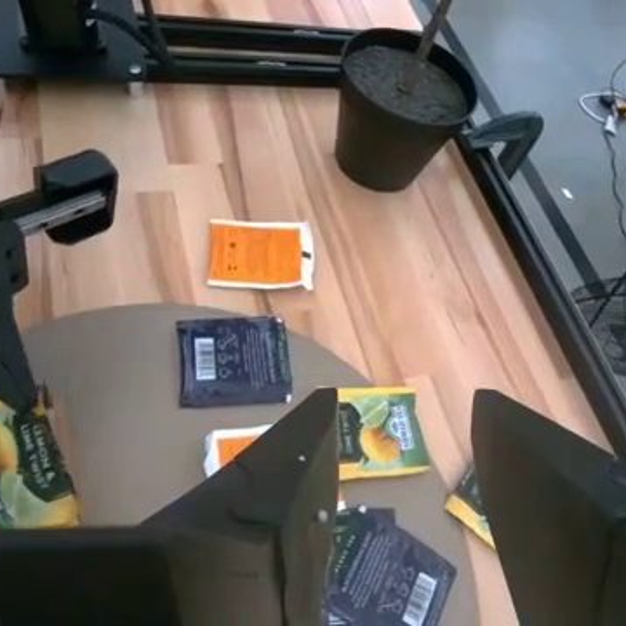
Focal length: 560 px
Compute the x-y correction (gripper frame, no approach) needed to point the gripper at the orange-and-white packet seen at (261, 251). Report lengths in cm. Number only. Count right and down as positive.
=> (-8.7, 5.2)
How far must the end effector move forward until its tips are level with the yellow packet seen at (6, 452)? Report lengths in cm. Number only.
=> 12.8
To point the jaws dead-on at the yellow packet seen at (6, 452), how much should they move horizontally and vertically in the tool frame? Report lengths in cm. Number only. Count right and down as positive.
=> (-17.7, 9.7)
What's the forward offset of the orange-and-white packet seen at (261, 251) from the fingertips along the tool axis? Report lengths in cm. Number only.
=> 33.8
